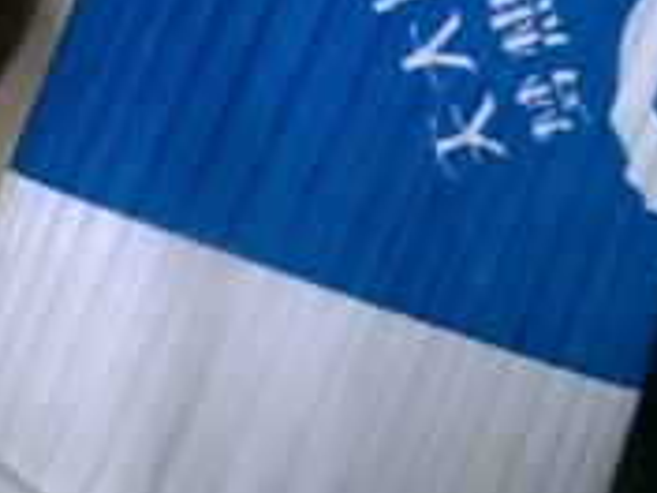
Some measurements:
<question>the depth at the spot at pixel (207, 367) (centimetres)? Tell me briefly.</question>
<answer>Close to 5.2 centimetres.</answer>
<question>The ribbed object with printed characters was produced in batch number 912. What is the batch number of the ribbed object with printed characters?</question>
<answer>Batch number 912.</answer>
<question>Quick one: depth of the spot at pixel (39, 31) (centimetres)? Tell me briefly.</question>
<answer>Maybe 17.7 centimetres.</answer>
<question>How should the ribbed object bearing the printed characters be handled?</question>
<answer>It should be held with gentle, even pressure so that its ridged surface is not crushed or creased.</answer>
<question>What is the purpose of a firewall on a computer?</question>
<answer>A firewall monitors network traffic and blocks connections that are not permitted.</answer>
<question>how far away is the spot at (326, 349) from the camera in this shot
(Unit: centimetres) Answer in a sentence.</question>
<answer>The depth is 5.2 centimetres.</answer>
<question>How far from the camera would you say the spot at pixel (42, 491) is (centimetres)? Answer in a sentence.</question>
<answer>It's about 5.4 centimetres away.</answer>
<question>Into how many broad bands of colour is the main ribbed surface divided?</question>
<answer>The main ribbed surface is divided into two broad bands of colour.</answer>
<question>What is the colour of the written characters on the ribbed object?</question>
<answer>The written characters are white.</answer>
